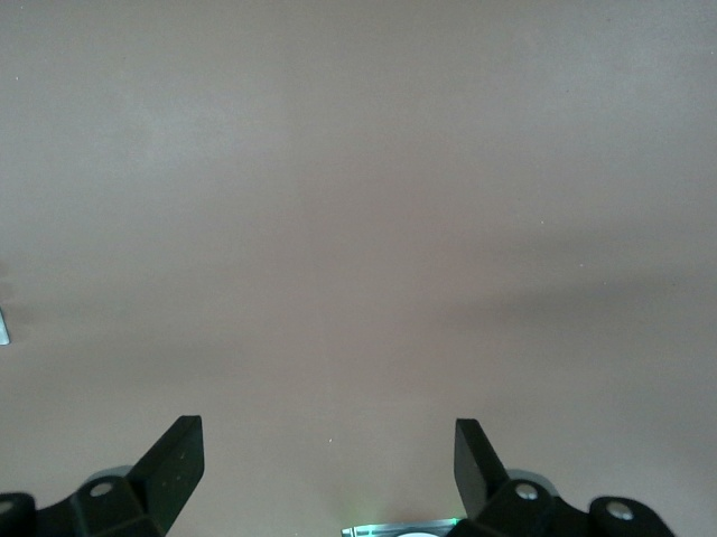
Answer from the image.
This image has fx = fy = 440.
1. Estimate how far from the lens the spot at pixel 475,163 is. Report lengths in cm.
I'd say 53.8 cm.
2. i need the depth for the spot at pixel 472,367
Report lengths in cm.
Looks like 60.4 cm.
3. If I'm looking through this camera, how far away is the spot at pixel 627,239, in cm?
55.6 cm from the camera.
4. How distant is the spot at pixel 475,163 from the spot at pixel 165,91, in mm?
About 392 mm, straight-line.
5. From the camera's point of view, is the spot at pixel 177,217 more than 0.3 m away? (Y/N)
Y
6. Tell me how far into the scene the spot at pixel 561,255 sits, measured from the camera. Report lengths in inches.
Depth: 22.2 in.
